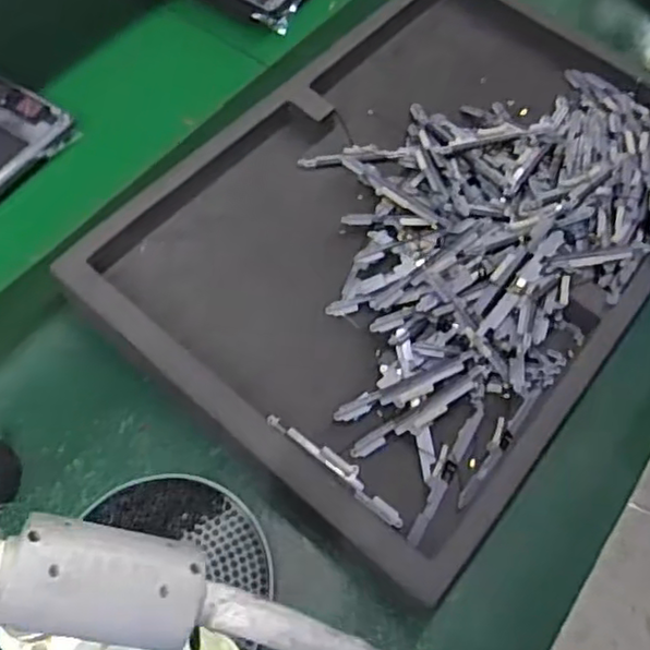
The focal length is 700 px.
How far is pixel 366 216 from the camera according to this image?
46.7cm

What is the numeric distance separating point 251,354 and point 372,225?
0.124 meters

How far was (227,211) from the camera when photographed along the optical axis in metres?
0.481

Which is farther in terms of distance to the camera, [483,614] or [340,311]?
[340,311]

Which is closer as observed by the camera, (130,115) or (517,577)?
(517,577)

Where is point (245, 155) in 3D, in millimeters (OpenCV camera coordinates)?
(-57, -123, 499)

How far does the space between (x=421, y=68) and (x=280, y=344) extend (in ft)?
0.880

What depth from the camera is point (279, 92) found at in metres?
0.499

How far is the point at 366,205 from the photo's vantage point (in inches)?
19.13

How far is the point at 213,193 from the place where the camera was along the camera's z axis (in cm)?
48.6

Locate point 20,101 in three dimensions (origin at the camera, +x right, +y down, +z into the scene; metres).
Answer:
(-0.233, -0.171, 0.528)

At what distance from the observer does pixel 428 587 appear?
358mm

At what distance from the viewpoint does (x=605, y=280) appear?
1.456 ft

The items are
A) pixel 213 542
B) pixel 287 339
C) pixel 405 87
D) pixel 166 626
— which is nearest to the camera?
pixel 166 626

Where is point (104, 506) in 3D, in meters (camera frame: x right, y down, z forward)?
(-0.121, 0.099, 0.395)

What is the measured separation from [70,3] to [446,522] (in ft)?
2.322

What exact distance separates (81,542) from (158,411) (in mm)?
306

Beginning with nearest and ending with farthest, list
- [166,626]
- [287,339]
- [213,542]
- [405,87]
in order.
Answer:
[166,626], [213,542], [287,339], [405,87]

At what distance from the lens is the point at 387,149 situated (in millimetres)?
506

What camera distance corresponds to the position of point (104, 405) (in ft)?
1.428

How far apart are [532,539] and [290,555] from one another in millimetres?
141

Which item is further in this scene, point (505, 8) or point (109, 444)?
point (505, 8)

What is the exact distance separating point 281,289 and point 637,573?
3.260 ft
